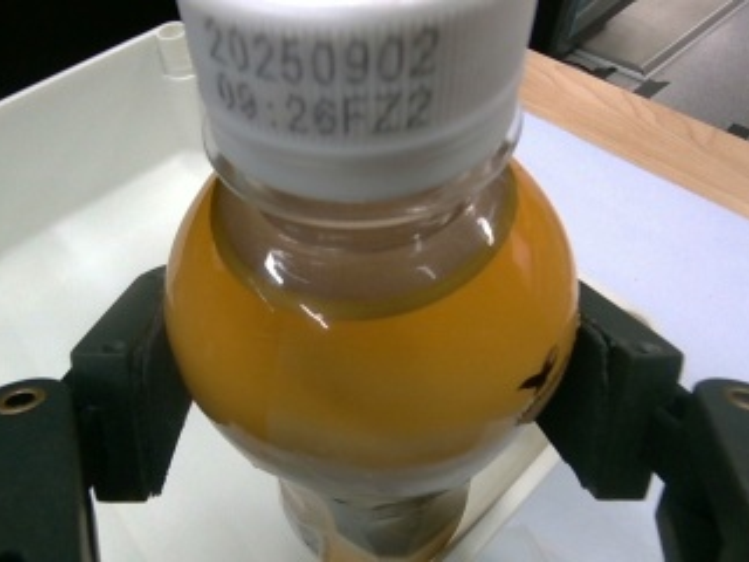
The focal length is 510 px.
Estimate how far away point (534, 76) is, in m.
0.404
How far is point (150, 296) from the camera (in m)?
0.087
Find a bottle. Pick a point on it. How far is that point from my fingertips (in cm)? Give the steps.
Where the fingertips would meet: at (364, 310), depth ≈ 11.2 cm
Bottle: at (370, 298), depth ≈ 6.2 cm
Ahead = object depth - fingertip depth = 6.2 - 11.2 = -5.0 cm
Right of the fingertips ≈ -0.3 cm
Down from the fingertips ≈ -0.4 cm
Straight-line distance = sqrt(ahead^2 + right^2 + down^2) = sqrt((-5.0)^2 + (-0.3)^2 + (-0.4)^2) = 5.0 cm
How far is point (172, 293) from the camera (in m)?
0.078
